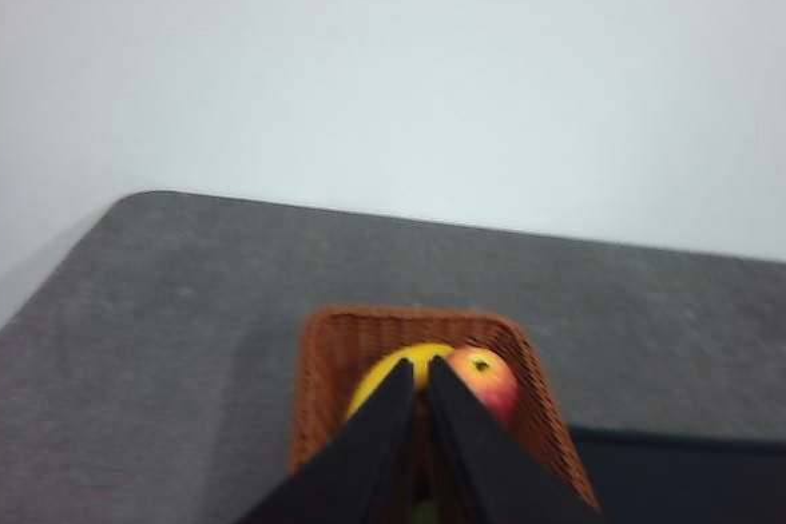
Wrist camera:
From the fingertips, how far forward (along the gripper axis) is the basket at (334,361)? -> Something like 34.0 centimetres.
Which way is the basket at (334,361) from the fingertips, left or right, and how far? -> 7.5 centimetres to the left, approximately.
